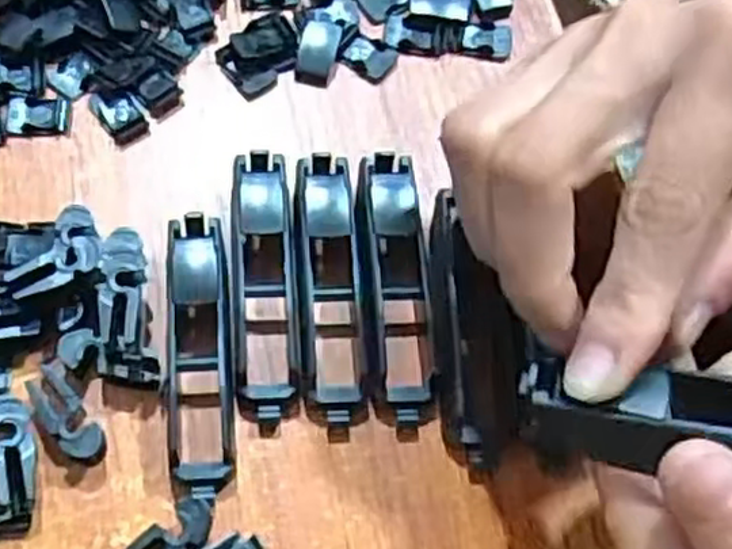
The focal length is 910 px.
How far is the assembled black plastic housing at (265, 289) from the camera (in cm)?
25.3
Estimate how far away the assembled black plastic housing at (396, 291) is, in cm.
25.2
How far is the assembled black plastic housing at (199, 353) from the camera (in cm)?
24.4
